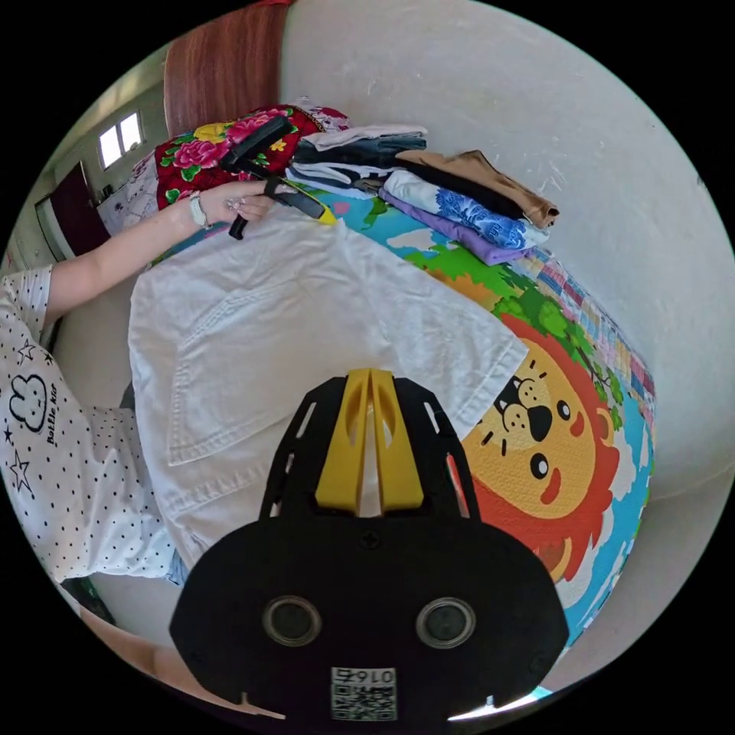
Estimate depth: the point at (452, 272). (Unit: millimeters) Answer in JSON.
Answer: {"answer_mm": 392}
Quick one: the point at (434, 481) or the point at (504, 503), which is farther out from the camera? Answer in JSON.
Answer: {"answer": "point at (504, 503)"}
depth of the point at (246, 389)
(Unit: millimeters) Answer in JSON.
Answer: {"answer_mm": 206}
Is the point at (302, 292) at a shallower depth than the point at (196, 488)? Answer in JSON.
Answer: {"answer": false}
